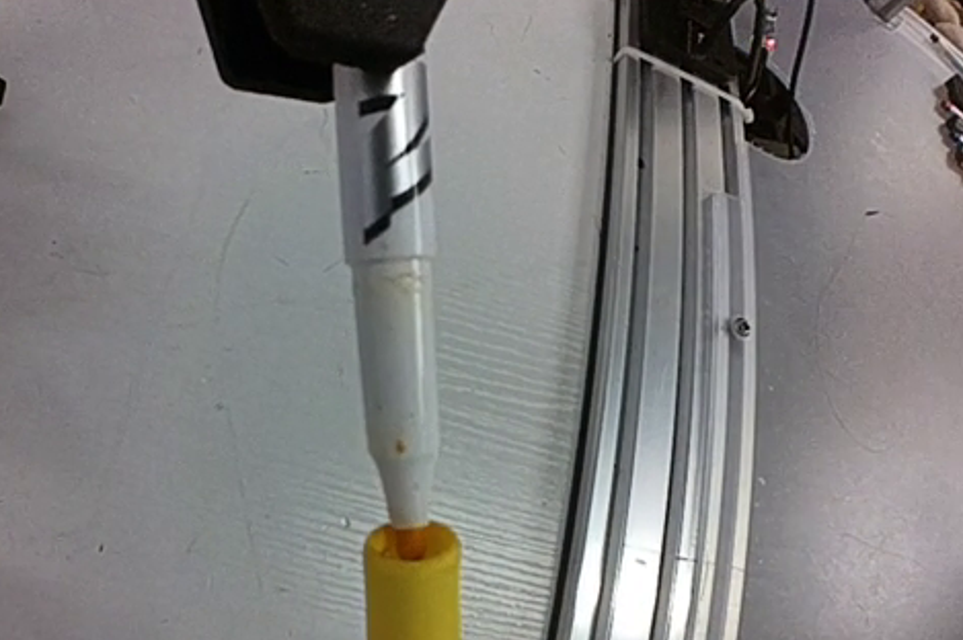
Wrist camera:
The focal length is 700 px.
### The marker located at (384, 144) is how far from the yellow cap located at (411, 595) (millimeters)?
roughly 47 mm

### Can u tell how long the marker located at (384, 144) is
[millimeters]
roughly 52 mm

